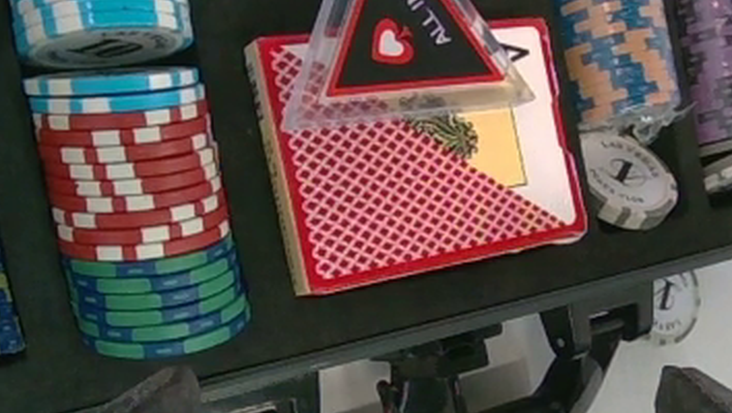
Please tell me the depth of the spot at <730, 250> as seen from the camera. approximately 11.7 inches
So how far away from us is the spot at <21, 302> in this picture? approximately 7.9 inches
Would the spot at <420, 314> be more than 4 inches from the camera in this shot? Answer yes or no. yes
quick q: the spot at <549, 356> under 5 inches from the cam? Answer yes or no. no
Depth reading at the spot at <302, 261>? approximately 8.7 inches
